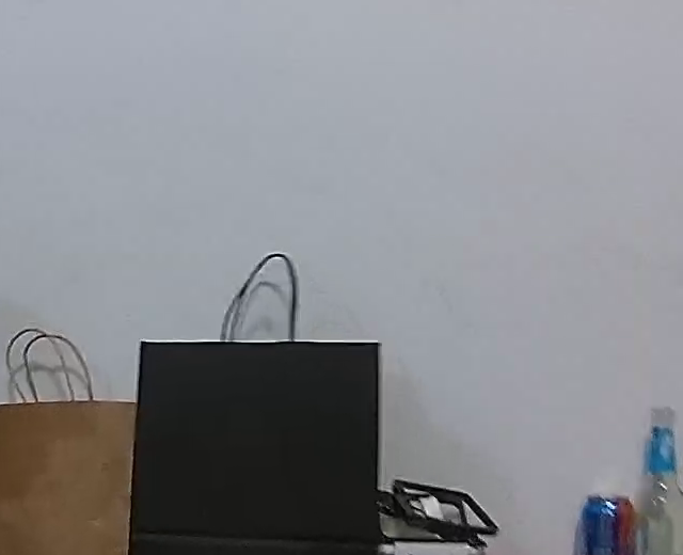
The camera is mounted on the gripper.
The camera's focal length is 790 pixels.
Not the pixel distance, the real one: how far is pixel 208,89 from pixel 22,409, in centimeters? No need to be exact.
Between pixel 208,89 and pixel 22,409, the distance is 45 centimeters.
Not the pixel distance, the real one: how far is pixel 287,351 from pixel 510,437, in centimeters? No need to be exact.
Between pixel 287,351 and pixel 510,437, the distance is 29 centimeters.
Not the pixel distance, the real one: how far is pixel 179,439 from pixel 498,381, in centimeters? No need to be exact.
Between pixel 179,439 and pixel 498,381, the distance is 37 centimeters.
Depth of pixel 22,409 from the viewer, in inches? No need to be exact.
Pixel 22,409 lies at roughly 34 inches from the camera.
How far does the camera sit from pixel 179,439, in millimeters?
Relative to the camera, pixel 179,439 sits at a depth of 790 millimeters.
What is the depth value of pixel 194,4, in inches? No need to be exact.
From the viewpoint of this photo, pixel 194,4 is 39 inches away.
